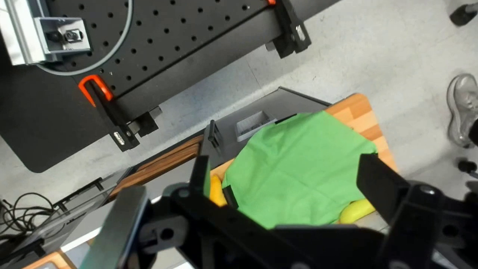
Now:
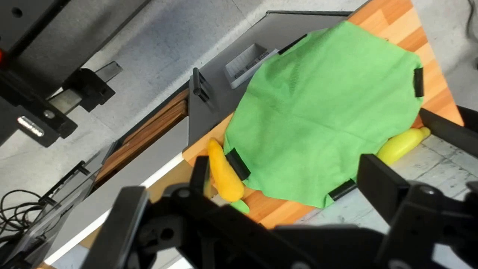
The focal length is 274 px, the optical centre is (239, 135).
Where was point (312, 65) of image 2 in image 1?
[296, 136]
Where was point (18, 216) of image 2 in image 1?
[26, 218]
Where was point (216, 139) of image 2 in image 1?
[218, 176]
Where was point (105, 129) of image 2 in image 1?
[124, 155]
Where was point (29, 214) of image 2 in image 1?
[36, 218]
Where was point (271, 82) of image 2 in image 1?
[265, 142]
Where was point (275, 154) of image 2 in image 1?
[260, 196]
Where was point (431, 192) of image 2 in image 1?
on the gripper
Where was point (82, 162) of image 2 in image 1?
[100, 178]
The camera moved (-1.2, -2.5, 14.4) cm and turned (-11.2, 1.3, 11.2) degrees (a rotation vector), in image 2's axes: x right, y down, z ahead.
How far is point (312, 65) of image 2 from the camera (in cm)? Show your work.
Same point in image 1: (296, 136)
Lens distortion: small
Corrected for the turn = (296, 136) rotated by (11.2, -1.3, -11.2) degrees = (285, 71)
Disparity in x = 285 - 312 = -27 px
Pixels from centre = 285 - 239 = 46 px
Depth = (focal length · move right - pixels from centre · move ahead) / disparity = (274 · (-1.2) - 46 · 14.4) / (-27) = (-328.8 - 662.4) / (-27) = -991.2 / (-27) = 36.7 cm
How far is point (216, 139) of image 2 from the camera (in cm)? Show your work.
Same point in image 1: (218, 176)
Lens distortion: small
Corrected for the turn = (218, 176) rotated by (11.2, -1.3, -11.2) degrees = (215, 126)
Disparity in y = 126 - 139 = -13 px
Pixels from centre = 126 - 135 = -9 px
Depth = (focal length · move down - pixels from centre · move ahead) / disparity = (274 · (-2.5) - (-9) · 14.4) / (-13) = (-685 - (-129.6)) / (-13) = -555.4 / (-13) = 42.7 cm
